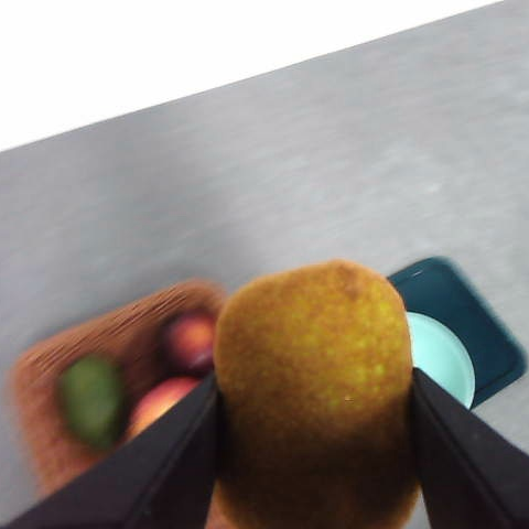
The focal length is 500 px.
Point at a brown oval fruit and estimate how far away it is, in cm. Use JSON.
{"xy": [313, 360], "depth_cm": 10.1}
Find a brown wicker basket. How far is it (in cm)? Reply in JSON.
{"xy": [122, 335], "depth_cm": 46.6}
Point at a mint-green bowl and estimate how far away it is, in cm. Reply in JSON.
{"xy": [440, 355], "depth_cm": 49.5}
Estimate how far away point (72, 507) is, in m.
0.071
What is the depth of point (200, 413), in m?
0.099
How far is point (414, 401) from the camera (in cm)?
10.7
